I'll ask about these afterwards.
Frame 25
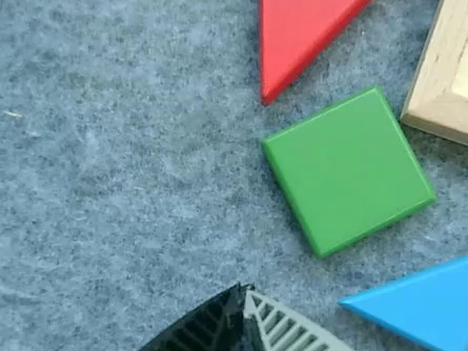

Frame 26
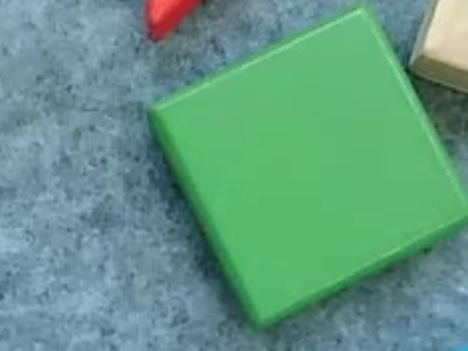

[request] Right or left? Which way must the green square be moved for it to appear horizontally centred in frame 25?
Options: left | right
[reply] left
